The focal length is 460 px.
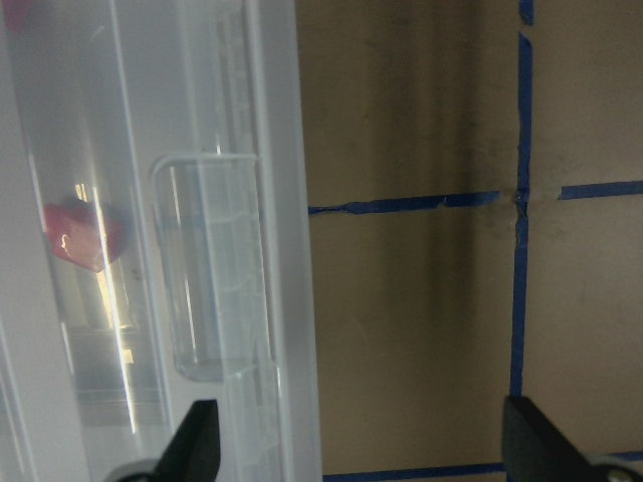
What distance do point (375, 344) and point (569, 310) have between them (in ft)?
0.518

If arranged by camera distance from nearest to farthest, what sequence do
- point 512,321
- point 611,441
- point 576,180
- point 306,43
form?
1. point 306,43
2. point 576,180
3. point 512,321
4. point 611,441

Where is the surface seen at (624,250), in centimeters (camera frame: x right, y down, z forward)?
(23.1, 1.0, 36.1)

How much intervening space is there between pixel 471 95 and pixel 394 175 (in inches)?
3.06

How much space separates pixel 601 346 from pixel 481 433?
4.82 inches

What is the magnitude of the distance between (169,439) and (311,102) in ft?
0.759

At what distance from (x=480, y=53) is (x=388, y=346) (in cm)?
23.1

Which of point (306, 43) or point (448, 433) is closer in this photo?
point (306, 43)

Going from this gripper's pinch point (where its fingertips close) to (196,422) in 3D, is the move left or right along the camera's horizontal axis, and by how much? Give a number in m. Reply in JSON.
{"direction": "left", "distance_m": 0.047}

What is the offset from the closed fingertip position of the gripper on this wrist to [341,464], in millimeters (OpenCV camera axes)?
(1, 137, 243)

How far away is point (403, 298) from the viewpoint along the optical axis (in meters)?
0.367

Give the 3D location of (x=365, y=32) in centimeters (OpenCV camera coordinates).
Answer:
(2.6, -14.2, 32.0)

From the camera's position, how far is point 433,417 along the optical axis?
15.47 inches

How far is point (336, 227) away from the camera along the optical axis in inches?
13.87

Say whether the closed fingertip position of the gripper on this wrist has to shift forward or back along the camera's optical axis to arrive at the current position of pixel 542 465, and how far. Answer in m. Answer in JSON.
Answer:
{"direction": "back", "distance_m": 0.041}

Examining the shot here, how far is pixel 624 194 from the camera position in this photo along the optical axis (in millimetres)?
350

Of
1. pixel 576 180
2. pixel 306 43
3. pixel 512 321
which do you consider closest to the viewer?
pixel 306 43

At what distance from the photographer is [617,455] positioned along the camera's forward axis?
40.6cm

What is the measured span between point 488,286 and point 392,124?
148mm

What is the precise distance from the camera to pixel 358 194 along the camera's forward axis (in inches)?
13.65

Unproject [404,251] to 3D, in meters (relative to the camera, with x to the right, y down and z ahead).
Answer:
(0.059, 0.010, 0.358)

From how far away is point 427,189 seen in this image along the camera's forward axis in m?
0.347

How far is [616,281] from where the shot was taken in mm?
367

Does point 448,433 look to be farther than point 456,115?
Yes

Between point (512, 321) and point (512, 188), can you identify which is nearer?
point (512, 188)

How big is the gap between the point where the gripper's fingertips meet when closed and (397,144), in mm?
224

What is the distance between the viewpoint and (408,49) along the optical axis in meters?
0.323
